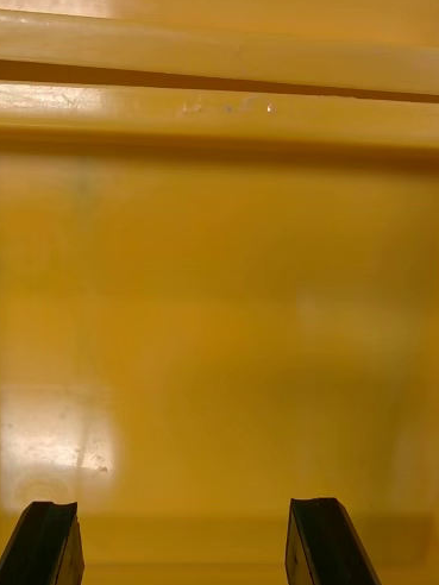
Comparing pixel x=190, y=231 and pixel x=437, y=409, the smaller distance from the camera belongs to pixel x=190, y=231.
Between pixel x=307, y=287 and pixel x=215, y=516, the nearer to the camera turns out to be pixel x=307, y=287.
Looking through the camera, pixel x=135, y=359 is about 25.8 centimeters away.
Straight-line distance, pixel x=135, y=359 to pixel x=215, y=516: 12.1 centimeters.
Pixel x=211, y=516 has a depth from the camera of 29.6 centimeters.
